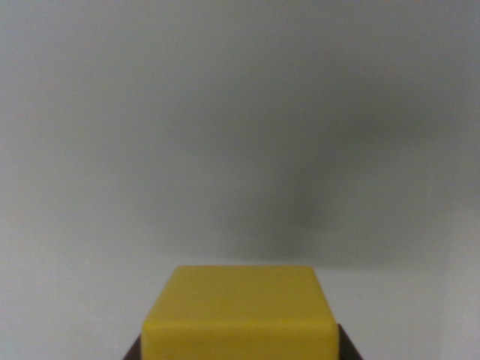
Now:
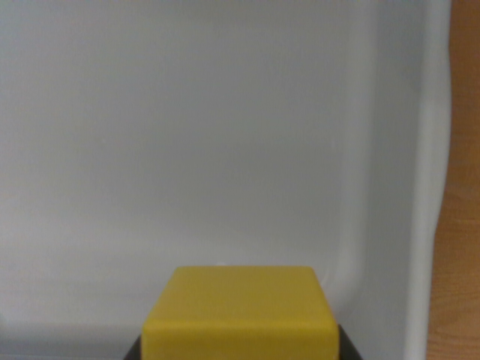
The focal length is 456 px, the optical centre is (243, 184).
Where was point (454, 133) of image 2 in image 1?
out of view
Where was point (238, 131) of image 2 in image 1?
[201, 158]
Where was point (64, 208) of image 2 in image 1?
out of view
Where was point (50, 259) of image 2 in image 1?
out of view
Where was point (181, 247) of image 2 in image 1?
out of view
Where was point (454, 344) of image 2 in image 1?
out of view
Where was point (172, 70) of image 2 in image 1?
[42, 12]
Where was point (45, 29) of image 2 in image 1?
out of view
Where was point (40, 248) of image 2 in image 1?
out of view
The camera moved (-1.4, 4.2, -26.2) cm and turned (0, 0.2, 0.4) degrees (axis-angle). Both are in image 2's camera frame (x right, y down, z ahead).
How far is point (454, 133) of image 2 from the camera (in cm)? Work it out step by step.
In image 1: out of view, so can't triangulate
Depth by eye ≈ 43.9 cm
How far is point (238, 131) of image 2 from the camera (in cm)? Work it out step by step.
In image 1: (201, 158)
Lens distortion: small
Corrected for the turn = (201, 158) rotated by (0, -0.2, -0.4) degrees = (199, 158)
Shift in x = 199 − 238 = -39 px
Pixels from centre = 199 − 243 = -44 px
Depth = (focal length × move right − pixels from centre × move ahead) ÷ shift = (456 × (-1.4) − (-44) × (-26.2)) ÷ (-39) = (-638.4 − 1152.8) ÷ (-39) = -1791.2 ÷ (-39) = 45.9 cm
